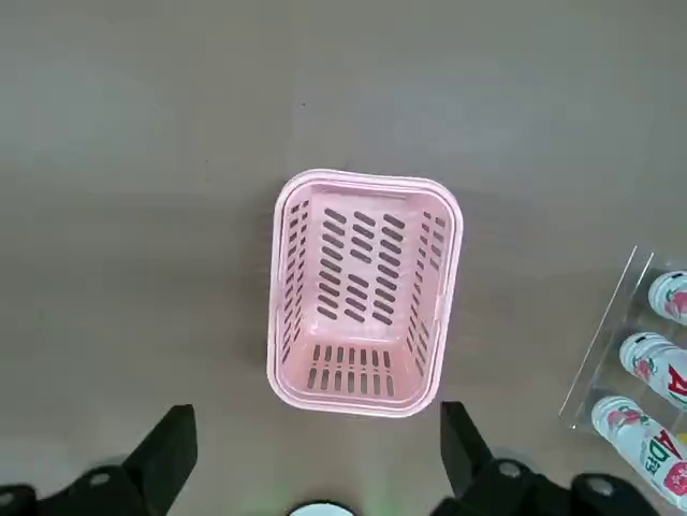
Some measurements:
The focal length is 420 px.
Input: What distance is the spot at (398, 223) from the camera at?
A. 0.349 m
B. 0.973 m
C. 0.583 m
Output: C.
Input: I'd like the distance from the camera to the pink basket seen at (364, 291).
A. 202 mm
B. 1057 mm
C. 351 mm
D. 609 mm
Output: D.
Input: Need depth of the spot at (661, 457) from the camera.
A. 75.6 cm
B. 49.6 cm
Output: B.
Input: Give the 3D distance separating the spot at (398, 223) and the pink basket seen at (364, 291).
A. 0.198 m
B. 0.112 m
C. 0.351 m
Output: B.
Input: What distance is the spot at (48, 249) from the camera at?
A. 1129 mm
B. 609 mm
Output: B.
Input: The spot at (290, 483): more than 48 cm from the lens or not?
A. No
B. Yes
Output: B.
